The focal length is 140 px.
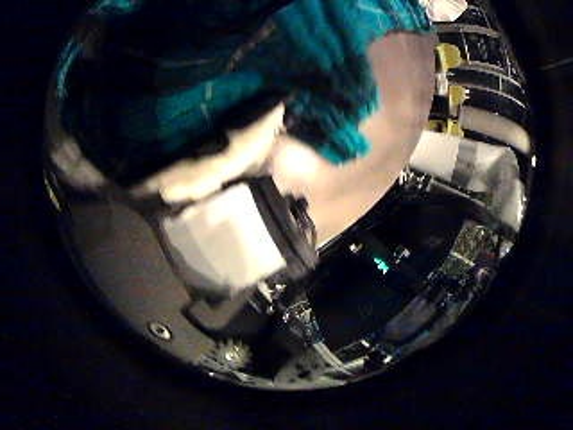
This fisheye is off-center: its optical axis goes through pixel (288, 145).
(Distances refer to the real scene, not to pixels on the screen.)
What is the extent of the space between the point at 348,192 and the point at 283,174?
2.37 inches

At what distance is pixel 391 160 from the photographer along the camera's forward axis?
0.382ft

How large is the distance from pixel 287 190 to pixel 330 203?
0.040 meters

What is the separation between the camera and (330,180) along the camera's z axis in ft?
0.288

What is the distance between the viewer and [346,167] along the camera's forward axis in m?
0.091

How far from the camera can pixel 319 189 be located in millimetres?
86

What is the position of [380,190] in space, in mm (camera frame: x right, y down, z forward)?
(96, 48, 121)

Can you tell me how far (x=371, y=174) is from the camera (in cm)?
10.6

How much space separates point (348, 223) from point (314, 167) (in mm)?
79

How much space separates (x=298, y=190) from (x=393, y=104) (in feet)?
0.367

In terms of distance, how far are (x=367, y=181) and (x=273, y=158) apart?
0.297 feet

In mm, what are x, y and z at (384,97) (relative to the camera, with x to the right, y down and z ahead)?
(79, -39, 94)

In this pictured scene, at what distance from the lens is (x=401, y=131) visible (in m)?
0.115

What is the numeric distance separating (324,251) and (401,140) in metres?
0.233

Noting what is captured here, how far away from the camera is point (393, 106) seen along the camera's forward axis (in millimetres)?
101

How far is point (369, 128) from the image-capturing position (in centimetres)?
9.3

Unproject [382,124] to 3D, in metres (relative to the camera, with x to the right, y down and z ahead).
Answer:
(0.078, -0.017, 0.098)

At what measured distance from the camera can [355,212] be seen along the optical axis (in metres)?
0.111
